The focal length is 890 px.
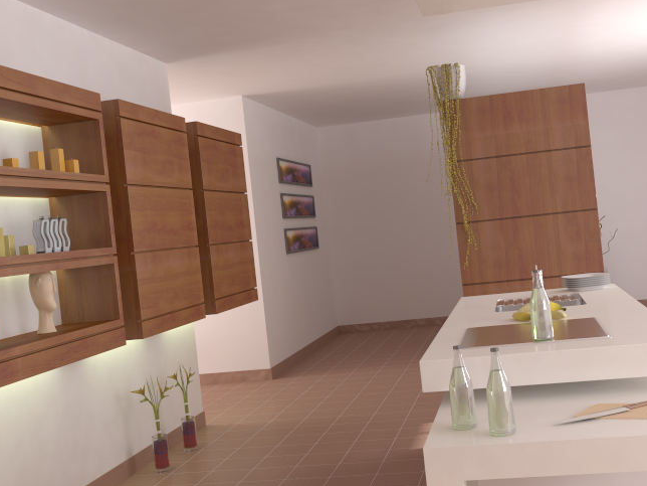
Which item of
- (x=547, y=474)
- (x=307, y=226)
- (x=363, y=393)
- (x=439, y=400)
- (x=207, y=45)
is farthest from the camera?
(x=307, y=226)

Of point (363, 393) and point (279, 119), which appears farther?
point (279, 119)

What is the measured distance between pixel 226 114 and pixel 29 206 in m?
3.87

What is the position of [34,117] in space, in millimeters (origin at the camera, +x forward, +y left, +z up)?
(3991, 1276, 556)

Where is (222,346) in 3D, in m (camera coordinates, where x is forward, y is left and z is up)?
(7.93, 0.89, -0.91)

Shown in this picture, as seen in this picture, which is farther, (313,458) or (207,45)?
(207,45)

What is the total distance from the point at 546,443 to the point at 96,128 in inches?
109

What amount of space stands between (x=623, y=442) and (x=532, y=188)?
3575 millimetres

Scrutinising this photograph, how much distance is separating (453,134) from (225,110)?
9.10 feet

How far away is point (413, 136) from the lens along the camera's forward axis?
10496 millimetres

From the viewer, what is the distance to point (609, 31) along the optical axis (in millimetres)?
6535

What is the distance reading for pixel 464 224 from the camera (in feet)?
18.7

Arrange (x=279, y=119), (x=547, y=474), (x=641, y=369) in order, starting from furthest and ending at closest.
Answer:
1. (x=279, y=119)
2. (x=641, y=369)
3. (x=547, y=474)

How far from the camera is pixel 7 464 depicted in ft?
12.8

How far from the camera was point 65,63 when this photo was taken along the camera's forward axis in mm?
4755

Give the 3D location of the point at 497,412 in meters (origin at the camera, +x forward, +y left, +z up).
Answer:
(2.35, -0.46, -0.45)

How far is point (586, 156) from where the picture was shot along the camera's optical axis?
18.2 ft

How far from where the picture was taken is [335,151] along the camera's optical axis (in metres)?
10.7

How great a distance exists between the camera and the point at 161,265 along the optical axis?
478 centimetres

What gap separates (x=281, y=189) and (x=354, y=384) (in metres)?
2.47

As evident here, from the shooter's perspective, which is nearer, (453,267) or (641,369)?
(641,369)

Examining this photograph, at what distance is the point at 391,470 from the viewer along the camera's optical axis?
4.52 meters

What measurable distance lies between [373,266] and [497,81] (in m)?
3.07
